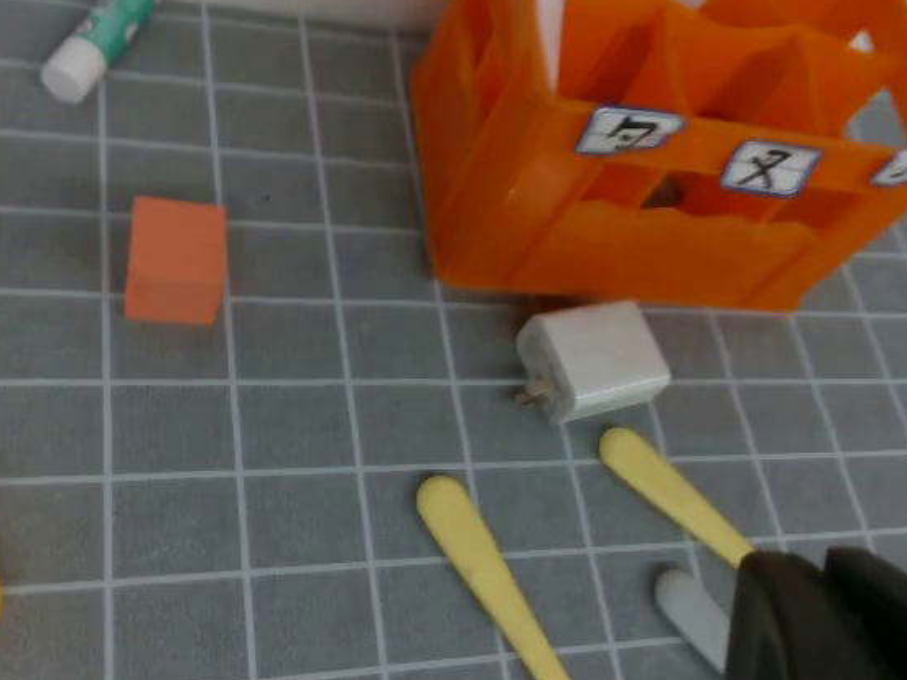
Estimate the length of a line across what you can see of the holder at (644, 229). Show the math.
Real size: about 14.6 cm
Edge pixels: (683, 5), (683, 305)
Size in pixels = 305 - 5 = 300 px
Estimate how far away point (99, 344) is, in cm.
39.8
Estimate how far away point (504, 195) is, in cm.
40.2
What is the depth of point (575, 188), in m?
0.40
